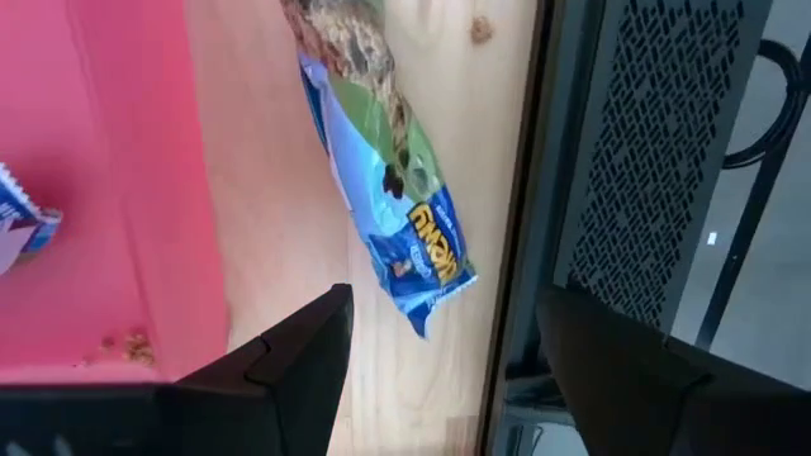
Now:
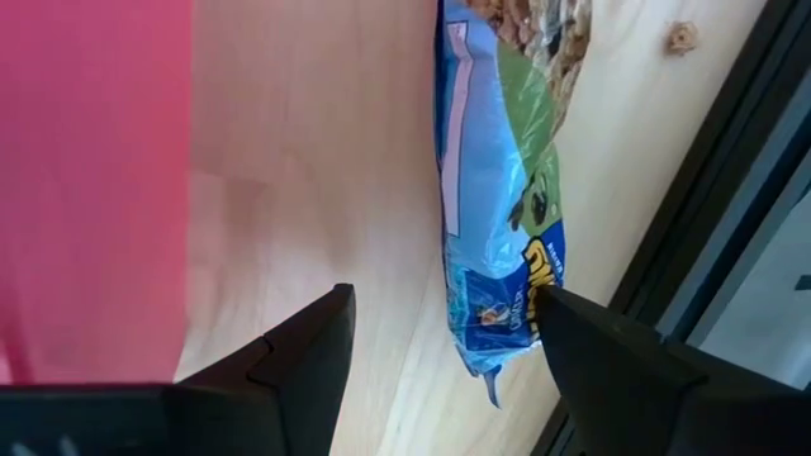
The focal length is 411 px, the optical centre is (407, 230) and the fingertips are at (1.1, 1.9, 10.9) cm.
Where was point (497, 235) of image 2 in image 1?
[376, 203]
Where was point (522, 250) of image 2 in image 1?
[407, 213]
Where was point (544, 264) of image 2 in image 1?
[428, 222]
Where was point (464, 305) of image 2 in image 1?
[381, 264]
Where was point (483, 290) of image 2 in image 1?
[386, 249]
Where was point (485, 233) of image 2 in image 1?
[368, 203]
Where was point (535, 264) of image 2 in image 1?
[419, 222]
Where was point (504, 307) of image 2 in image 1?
[406, 258]
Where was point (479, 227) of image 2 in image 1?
[362, 200]
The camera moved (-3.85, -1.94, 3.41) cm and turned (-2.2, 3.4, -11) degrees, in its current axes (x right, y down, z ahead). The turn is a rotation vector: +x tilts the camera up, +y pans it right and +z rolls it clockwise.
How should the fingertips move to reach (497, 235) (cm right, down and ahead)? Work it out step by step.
Match in image 1: (376, 203)
Lens distortion: small
With the camera's turn undone = (376, 203) rotated by (2.2, -3.4, 11) degrees = (359, 179)
Disparity in x = 359 - 497 = -138 px
Pixels from centre = 359 - 407 = -48 px
Depth = (focal length × move right - pixels from centre × move ahead) / disparity = (411 × (-3.85) - (-48) × 3.41) / (-138) = (-1582.35 - (-163.68)) / (-138) = -1418.67 / (-138) = 10.3 cm
Right of the camera = (x - centre x) × depth / focal length = (497 - 407) × 10.3 / 411 = 2.3 cm
Down from the camera = (y - centre y) × depth / focal length = (235 - 230) × 10.3 / 411 = 0.1 cm
From the fingertips = (right, down, depth) - fingertips = (2.3, 0.1, 10.3) - (1.1, 1.9, 10.9) = (1.2, -1.8, -0.6) cm
Between the fingers? no
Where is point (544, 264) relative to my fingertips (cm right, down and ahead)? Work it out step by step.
Match in image 1: (428, 222)
Lens distortion: small
With the camera's turn undone = (428, 222) rotated by (2.2, -3.4, 11) degrees = (406, 208)
Disparity in x = 406 - 544 = -138 px
Pixels from centre = 406 - 407 = -1 px
Depth = (focal length × move right - pixels from centre × move ahead) / disparity = (411 × (-3.85) - (-1) × 3.41) / (-138) = (-1582.35 - (-3.41)) / (-138) = -1578.94 / (-138) = 11.4 cm
Right of the camera = (x - centre x) × depth / focal length = (544 - 407) × 11.4 / 411 = 3.8 cm
Down from the camera = (y - centre y) × depth / focal length = (264 - 230) × 11.4 / 411 = 0.9 cm
From the fingertips = (right, down, depth) - fingertips = (3.8, 0.9, 11.4) - (1.1, 1.9, 10.9) = (2.7, -1.0, 0.5) cm
Between the fingers? maybe
